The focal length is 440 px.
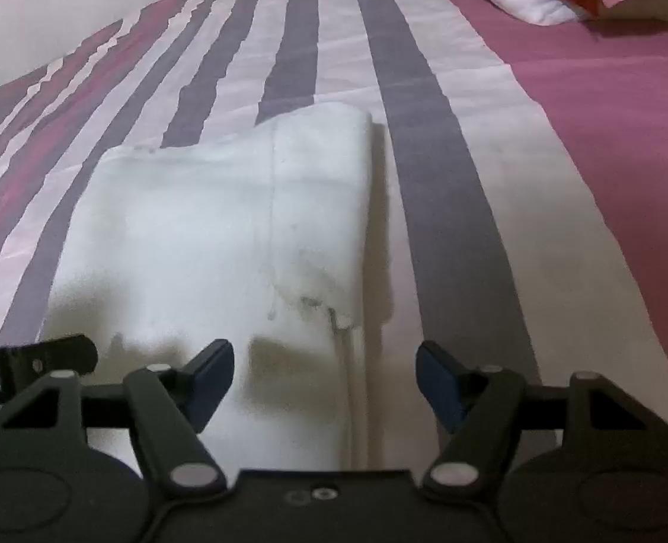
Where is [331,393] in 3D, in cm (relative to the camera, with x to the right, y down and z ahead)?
(-0.1, 4.6, 16.3)

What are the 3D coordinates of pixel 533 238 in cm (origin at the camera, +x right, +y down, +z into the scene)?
(10.3, -1.6, 21.2)

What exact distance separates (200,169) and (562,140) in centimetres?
23.3

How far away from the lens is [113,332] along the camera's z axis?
206 mm

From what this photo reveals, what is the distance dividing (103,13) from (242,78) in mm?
843

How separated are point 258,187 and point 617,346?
0.20 metres

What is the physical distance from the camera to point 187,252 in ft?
0.72

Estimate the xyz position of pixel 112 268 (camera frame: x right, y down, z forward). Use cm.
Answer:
(-12.5, 0.0, 22.9)

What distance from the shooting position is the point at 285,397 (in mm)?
165

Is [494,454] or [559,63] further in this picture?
[559,63]

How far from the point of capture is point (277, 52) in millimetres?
445

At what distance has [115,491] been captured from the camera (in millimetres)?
50

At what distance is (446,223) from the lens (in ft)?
0.76

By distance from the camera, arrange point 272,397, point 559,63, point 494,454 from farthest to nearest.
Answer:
point 559,63, point 272,397, point 494,454

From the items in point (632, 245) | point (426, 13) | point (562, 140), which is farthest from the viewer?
point (426, 13)

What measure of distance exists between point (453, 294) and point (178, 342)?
0.424 ft

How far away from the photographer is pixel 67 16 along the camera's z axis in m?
0.88

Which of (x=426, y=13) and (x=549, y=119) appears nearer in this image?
(x=549, y=119)

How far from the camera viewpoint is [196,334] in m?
0.19

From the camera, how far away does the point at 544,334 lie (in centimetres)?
18.0

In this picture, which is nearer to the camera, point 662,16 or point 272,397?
point 272,397

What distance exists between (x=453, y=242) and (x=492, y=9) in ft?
1.16

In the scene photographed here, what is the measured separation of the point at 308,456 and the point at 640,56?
1.374 ft
